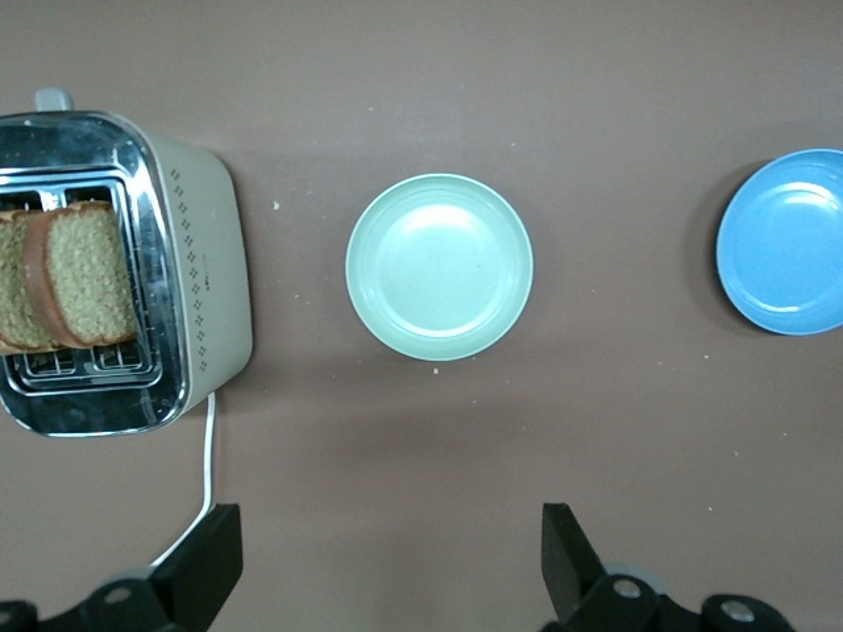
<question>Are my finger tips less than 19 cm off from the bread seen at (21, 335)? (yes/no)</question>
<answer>No</answer>
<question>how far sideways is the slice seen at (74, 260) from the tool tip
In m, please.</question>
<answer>Left 0.240 m</answer>
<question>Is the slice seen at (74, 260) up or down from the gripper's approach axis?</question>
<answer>Up</answer>
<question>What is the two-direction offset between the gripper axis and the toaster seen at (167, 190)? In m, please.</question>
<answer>Left 0.189 m / up 0.143 m</answer>
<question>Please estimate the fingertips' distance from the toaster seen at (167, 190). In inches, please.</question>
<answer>13.3 in</answer>
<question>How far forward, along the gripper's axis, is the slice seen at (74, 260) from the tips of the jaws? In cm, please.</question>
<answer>20.4 cm</answer>
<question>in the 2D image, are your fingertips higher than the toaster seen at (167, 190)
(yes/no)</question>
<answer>No</answer>
